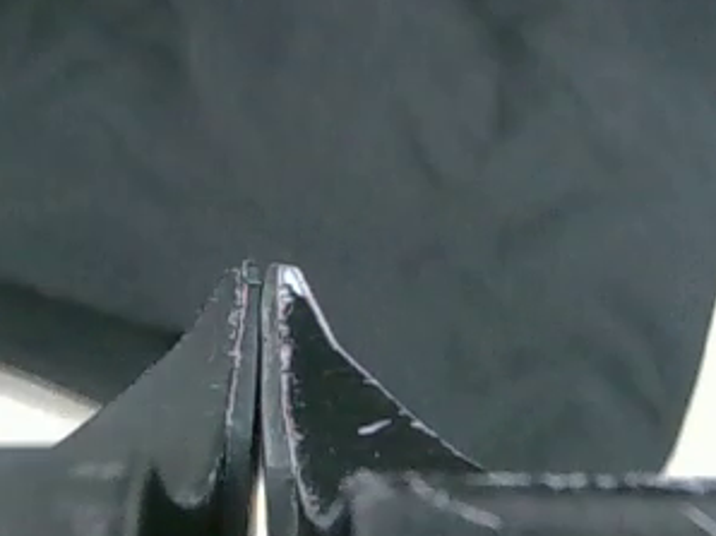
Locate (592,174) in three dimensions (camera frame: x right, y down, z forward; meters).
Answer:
(0.070, -0.029, 0.291)

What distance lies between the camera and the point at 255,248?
263mm

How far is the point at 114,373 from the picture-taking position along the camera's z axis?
25.5cm

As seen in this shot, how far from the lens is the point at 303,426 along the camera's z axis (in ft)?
0.28

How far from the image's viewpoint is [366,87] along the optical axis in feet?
0.90

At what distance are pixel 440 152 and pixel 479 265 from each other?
35mm

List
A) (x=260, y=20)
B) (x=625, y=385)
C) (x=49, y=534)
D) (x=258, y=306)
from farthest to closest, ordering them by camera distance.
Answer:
(x=625, y=385) → (x=260, y=20) → (x=258, y=306) → (x=49, y=534)

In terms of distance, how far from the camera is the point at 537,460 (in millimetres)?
278

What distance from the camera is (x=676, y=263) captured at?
0.29 metres

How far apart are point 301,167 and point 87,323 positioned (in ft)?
0.24

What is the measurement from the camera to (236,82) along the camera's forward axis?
0.26 m

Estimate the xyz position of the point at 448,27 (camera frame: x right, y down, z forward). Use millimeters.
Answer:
(27, -73, 285)

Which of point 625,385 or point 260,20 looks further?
point 625,385

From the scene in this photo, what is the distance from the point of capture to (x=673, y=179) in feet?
0.98

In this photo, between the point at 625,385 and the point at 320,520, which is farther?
the point at 625,385

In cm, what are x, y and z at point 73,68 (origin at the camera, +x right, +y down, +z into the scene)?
(-7.9, -5.5, 25.0)

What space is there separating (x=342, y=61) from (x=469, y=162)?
0.05 m

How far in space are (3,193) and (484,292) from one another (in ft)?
0.46

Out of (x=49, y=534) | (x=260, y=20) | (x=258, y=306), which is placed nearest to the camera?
(x=49, y=534)

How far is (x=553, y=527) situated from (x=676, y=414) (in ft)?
0.90

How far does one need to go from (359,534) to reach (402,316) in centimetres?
24.0

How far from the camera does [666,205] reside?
295mm
